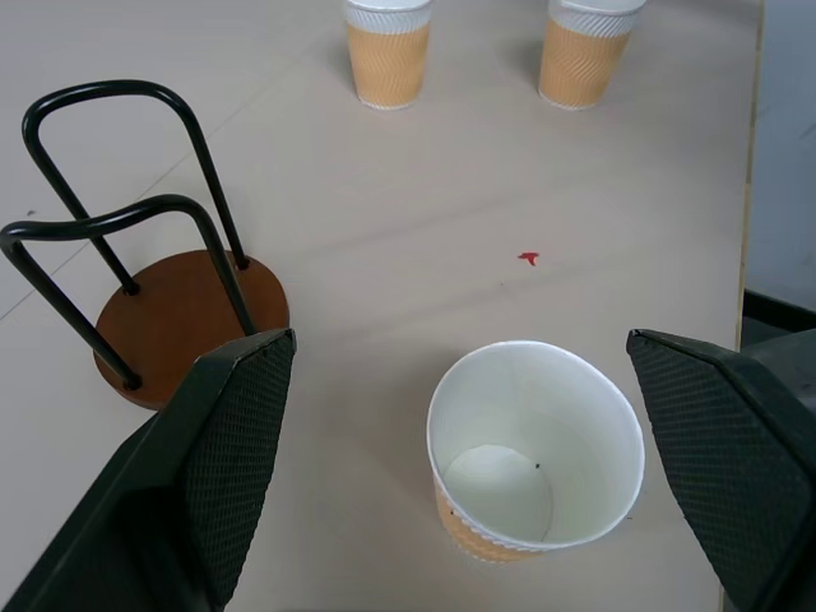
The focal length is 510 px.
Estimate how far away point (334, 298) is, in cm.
31.1
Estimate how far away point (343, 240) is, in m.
0.338
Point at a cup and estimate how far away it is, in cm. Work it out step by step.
Location: (386, 28)
Edges: (349, 54), (426, 54)
Span in pixels = 426 − 349 = 77 px
Real span ≈ 5.9 cm
Depth = focal length × real span ÷ span in pixels = 510 × 5.9 ÷ 77 = 39.1 cm
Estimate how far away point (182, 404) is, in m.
0.068
